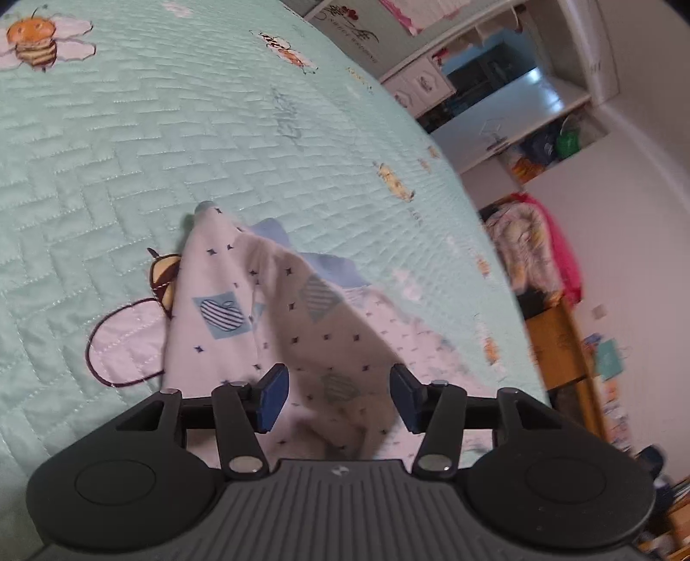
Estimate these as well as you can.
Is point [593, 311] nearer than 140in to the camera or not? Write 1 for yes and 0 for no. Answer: 1
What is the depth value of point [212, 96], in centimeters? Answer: 25.1cm
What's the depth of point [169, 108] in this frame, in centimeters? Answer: 20.0cm
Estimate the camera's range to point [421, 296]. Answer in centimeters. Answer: 40.6cm
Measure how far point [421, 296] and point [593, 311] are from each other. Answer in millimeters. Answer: 2070mm
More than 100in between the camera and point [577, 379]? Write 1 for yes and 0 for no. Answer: 0
